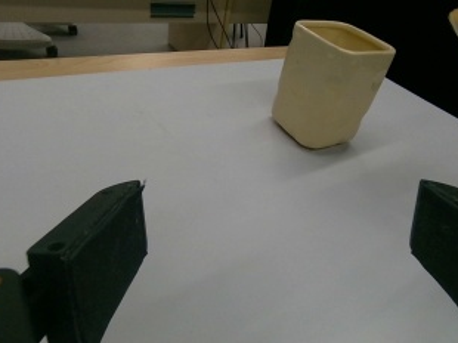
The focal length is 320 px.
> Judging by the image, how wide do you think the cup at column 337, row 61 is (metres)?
I'd put it at 0.093 metres.
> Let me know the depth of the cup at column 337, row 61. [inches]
Roughly 10.7 inches.
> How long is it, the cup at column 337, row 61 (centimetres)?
Roughly 13.4 centimetres at its longest.
